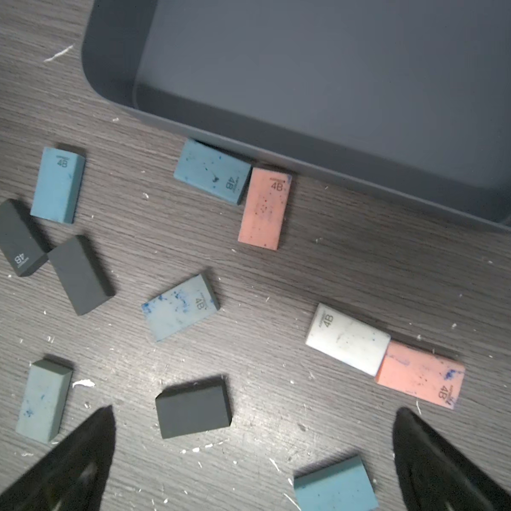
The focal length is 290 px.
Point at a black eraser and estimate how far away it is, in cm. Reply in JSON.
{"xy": [193, 413], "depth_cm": 17.8}
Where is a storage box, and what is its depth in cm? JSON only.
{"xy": [111, 58], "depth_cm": 16.8}
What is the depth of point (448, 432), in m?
0.171
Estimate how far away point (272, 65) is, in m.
0.183
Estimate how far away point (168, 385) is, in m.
0.190
